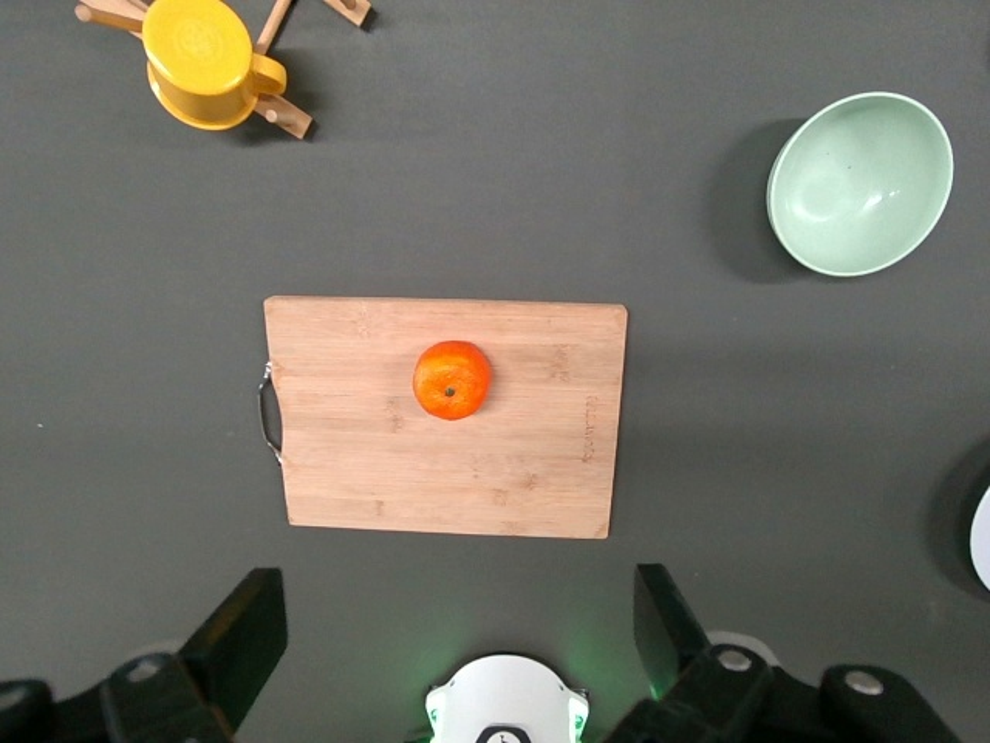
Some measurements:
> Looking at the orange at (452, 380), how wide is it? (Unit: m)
Approximately 0.066 m
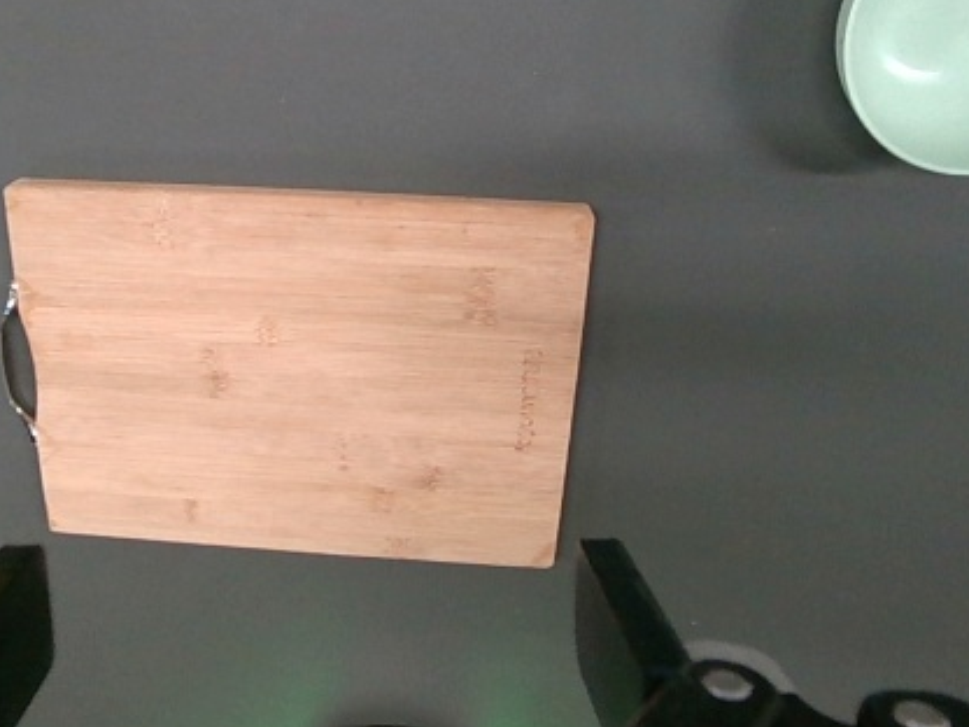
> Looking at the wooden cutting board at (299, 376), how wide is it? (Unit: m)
Approximately 0.325 m
